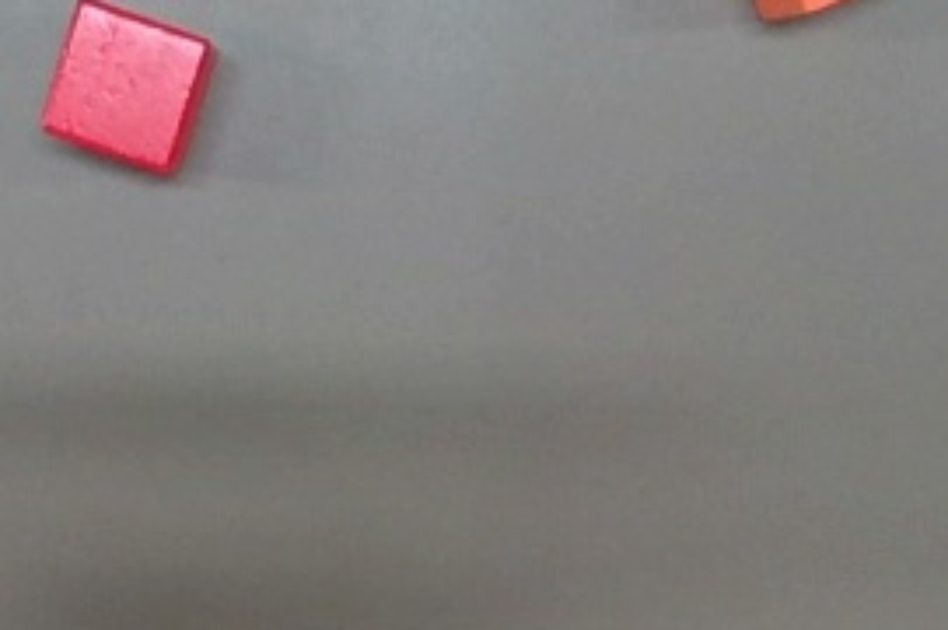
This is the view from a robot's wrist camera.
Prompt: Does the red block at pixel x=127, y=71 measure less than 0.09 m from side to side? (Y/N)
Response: Y.

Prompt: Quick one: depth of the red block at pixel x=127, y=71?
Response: 48.5 cm.

